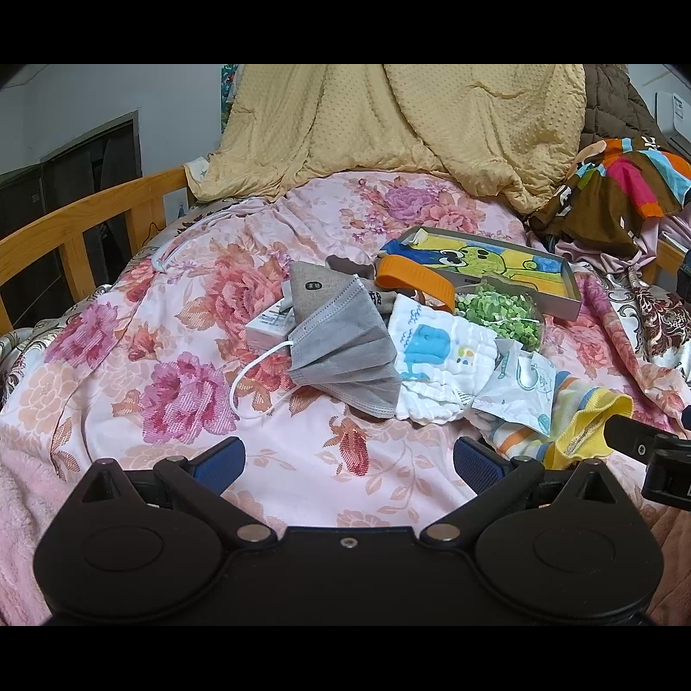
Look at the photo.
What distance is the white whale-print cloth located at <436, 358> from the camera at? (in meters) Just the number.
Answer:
0.300
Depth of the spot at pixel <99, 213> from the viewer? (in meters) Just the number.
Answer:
0.395
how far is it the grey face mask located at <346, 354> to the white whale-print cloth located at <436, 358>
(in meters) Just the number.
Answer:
0.102
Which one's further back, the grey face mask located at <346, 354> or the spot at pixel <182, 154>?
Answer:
spot at pixel <182, 154>
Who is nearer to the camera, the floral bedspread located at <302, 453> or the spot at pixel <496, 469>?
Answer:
spot at pixel <496, 469>
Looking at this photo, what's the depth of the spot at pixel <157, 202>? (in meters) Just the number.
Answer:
0.565
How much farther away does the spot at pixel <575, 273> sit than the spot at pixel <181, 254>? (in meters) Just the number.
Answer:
0.152
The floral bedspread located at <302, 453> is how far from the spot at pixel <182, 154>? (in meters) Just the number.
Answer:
1.519
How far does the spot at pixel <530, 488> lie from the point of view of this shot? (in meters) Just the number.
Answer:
0.077
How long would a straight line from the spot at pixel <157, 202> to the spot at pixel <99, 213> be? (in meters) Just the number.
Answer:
0.196
